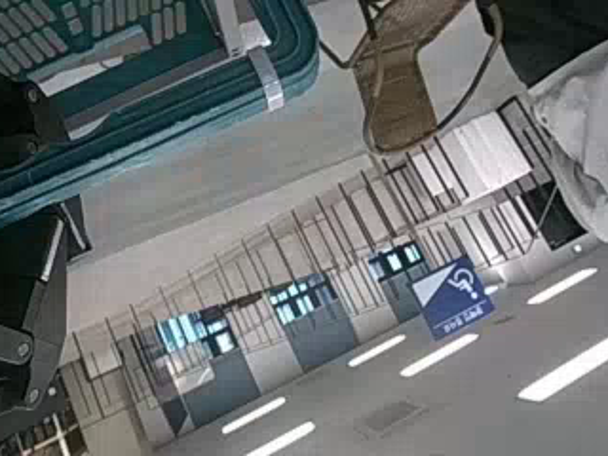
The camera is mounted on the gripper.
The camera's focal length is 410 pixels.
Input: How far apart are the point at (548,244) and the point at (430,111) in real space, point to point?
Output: I'd say 563.1 cm.
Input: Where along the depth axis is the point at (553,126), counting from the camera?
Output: Maybe 154.5 cm.
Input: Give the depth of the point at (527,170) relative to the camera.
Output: The camera is 497.8 cm from the point at (527,170).
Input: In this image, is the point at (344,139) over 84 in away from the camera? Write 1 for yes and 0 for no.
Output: 1
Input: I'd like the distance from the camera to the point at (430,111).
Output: Around 175.6 cm.
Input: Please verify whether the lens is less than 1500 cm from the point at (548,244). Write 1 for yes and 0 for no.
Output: 1
